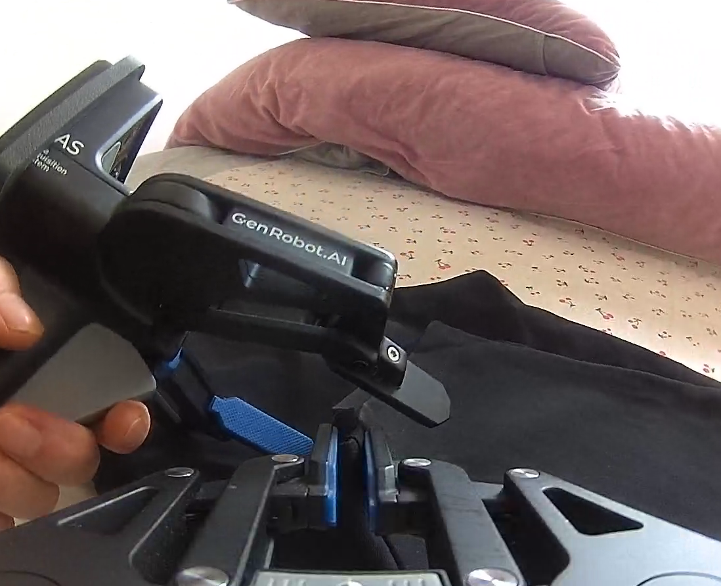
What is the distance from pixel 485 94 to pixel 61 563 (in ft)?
2.17

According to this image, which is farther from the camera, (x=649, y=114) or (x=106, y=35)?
(x=106, y=35)

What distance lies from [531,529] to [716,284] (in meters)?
0.58

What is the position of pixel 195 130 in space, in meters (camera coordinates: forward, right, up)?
(0.858, -0.302, 0.305)

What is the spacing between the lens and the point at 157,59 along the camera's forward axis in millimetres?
1339

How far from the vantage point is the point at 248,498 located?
80mm

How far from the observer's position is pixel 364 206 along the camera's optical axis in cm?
61.9

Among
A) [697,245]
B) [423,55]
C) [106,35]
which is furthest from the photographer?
[106,35]

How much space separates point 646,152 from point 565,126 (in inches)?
4.15

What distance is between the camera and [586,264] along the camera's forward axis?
50.6 cm

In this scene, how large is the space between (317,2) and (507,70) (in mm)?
347

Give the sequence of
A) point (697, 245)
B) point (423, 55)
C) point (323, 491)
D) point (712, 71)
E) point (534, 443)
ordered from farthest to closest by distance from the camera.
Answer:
point (712, 71) > point (423, 55) > point (697, 245) > point (534, 443) > point (323, 491)

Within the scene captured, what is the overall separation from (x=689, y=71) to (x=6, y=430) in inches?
100.89

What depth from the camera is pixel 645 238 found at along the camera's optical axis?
543 mm

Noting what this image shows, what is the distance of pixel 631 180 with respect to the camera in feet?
1.71

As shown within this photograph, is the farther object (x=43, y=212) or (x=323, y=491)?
(x=43, y=212)

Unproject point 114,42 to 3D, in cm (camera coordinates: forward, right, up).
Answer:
(119.3, -70.1, 74.1)

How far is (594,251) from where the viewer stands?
538mm

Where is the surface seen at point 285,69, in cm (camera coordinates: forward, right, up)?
(75.6, -12.1, 36.8)

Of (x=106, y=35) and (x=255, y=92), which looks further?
(x=106, y=35)

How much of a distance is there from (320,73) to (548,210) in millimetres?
393

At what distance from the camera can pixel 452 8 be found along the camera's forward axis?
2.108 ft

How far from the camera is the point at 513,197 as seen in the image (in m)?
0.61
